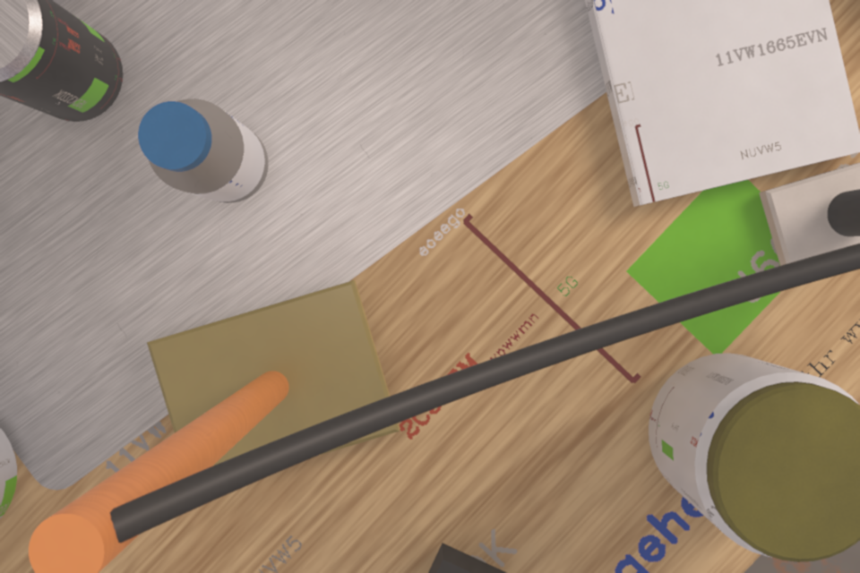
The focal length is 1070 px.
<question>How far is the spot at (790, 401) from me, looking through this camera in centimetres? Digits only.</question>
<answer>47.6</answer>
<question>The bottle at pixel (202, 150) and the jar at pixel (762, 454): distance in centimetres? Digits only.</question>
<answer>28.3</answer>
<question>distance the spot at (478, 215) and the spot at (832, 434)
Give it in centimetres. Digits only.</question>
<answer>22.6</answer>
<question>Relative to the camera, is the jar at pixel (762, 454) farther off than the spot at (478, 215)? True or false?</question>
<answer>False</answer>
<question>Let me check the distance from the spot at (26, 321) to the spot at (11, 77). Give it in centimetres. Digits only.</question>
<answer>17.9</answer>
